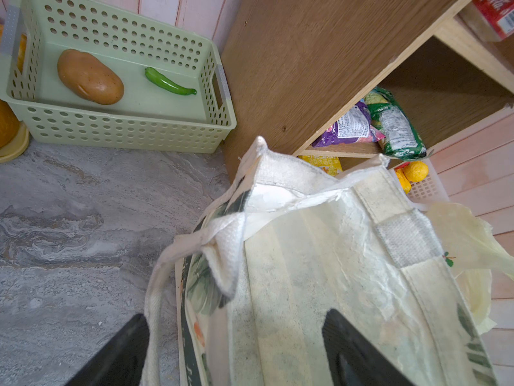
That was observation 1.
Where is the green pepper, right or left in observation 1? left
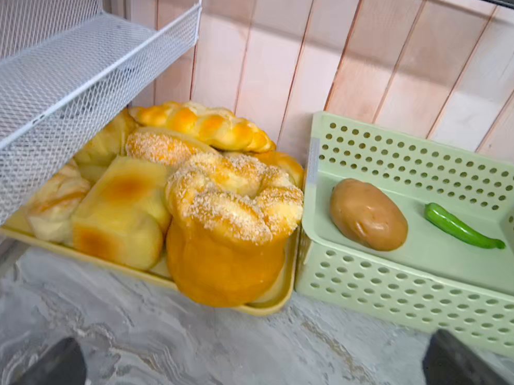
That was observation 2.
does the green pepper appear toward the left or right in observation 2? right
